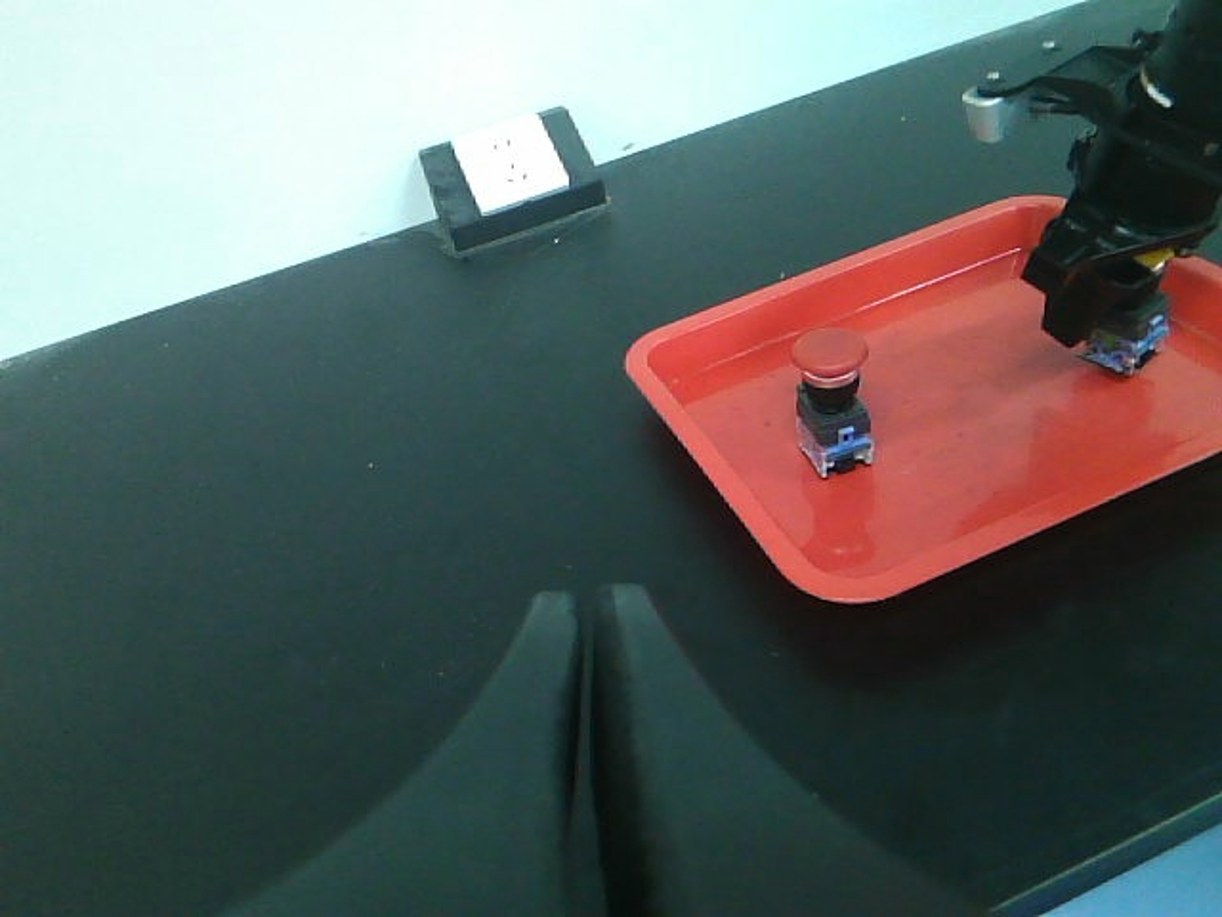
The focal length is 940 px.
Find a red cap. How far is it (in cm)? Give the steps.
Location: (829, 354)
Opposite edges: (793, 349), (865, 358)
Apparent size = sqrt((865 - 793)^2 + (358 - 349)^2) = 73 px
Real size ≈ 3.6 cm
Distance = focal length * real size / apparent size = 940 * 3.6 / 73 = 46.4 cm
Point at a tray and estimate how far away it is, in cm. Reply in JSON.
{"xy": [1003, 434], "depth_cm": 51.5}
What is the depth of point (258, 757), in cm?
44.5
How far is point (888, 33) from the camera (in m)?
0.97
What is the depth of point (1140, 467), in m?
0.44
